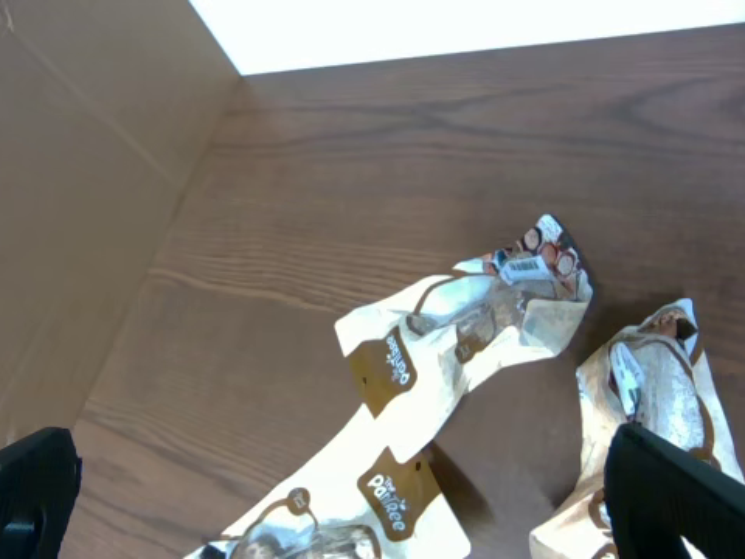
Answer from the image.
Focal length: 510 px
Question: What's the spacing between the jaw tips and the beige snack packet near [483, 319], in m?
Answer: 0.348 metres.

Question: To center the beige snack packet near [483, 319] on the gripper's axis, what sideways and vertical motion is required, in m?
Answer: Right: 0.138 metres, down: 0.139 metres.

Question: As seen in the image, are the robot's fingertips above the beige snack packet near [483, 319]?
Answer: No.

